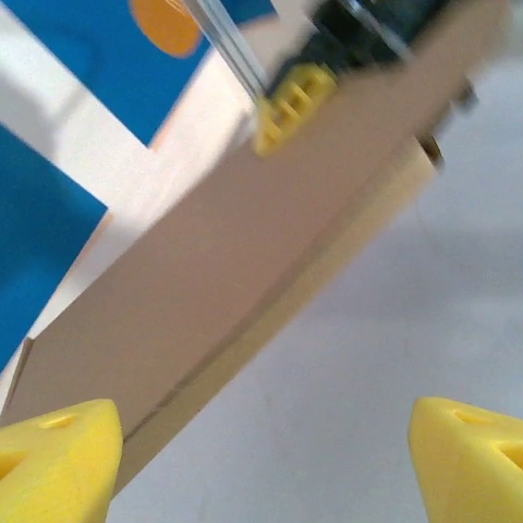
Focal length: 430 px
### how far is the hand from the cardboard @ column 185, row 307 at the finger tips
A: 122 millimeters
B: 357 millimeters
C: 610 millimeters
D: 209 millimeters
A

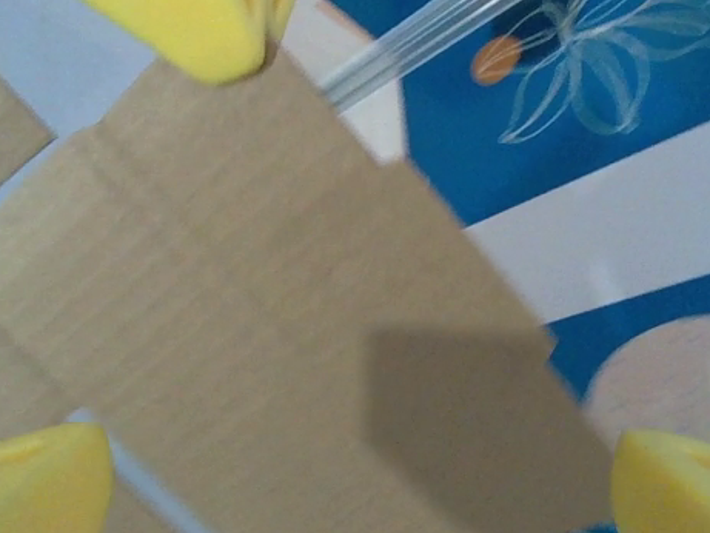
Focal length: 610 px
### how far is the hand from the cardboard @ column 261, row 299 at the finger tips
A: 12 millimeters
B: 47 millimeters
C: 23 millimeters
B

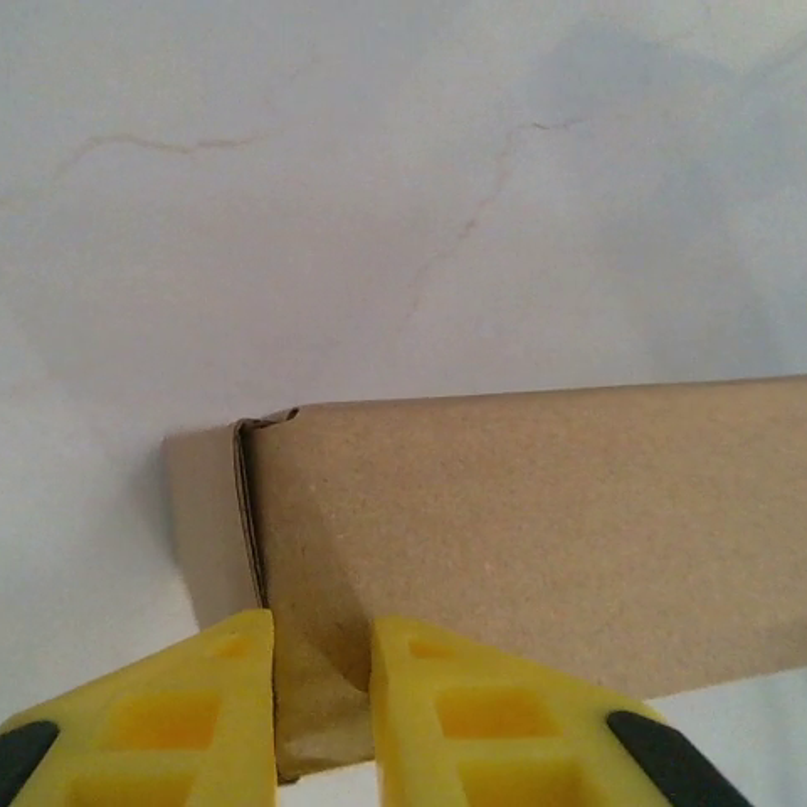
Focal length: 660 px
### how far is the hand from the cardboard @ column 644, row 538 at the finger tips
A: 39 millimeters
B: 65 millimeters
B

